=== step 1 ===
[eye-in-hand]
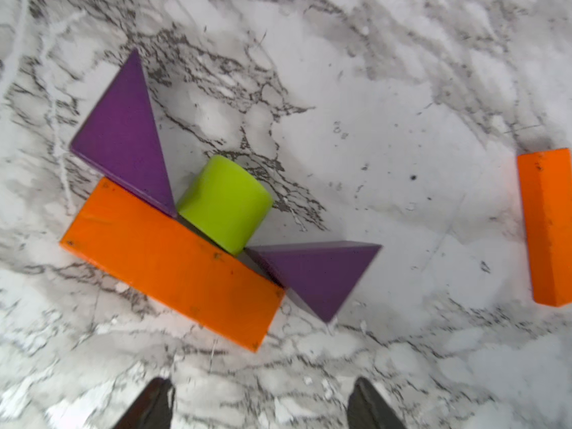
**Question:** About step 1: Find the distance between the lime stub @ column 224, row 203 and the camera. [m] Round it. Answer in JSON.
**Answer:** {"result_m": 0.14}

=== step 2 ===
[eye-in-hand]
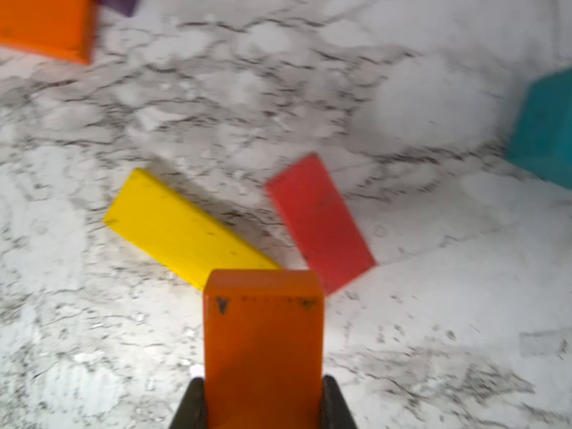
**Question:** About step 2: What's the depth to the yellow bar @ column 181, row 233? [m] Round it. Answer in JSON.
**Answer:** {"result_m": 0.16}

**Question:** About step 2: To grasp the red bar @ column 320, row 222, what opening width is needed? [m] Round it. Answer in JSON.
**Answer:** {"result_m": 0.03}

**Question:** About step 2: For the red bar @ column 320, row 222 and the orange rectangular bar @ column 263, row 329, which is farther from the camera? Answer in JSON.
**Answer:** {"result": "red bar"}

